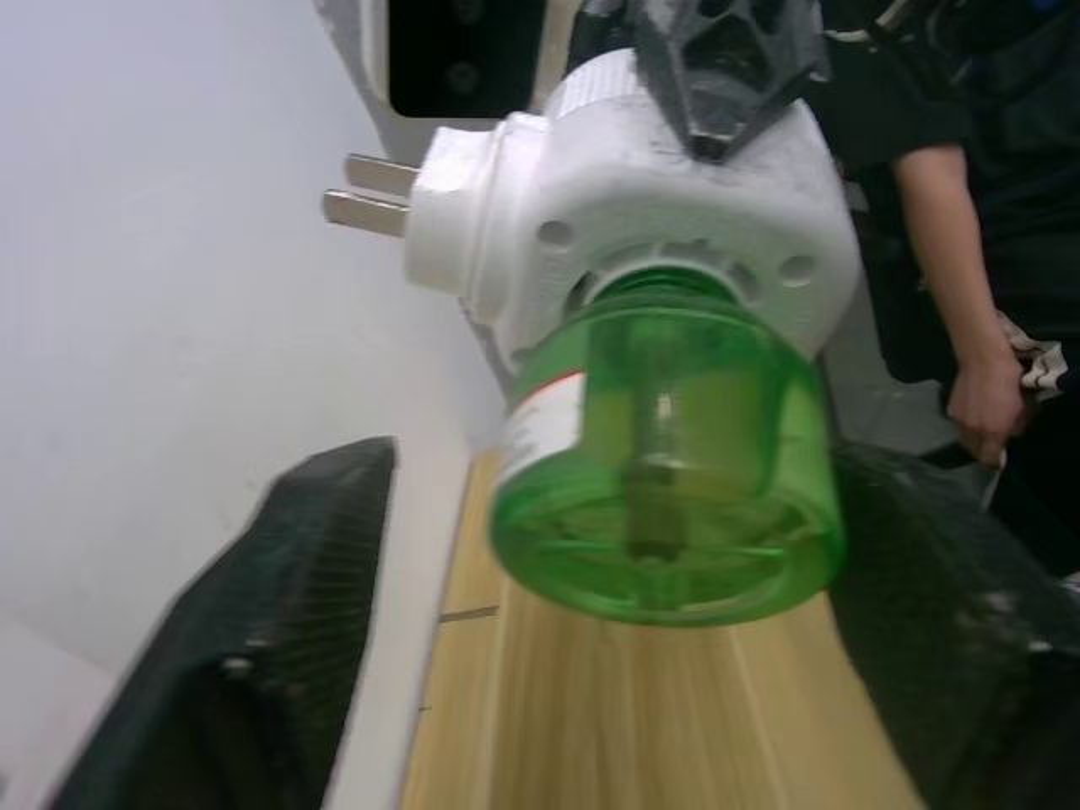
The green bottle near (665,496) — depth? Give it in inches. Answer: 2.9 inches
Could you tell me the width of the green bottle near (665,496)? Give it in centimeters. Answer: 3.9 centimeters
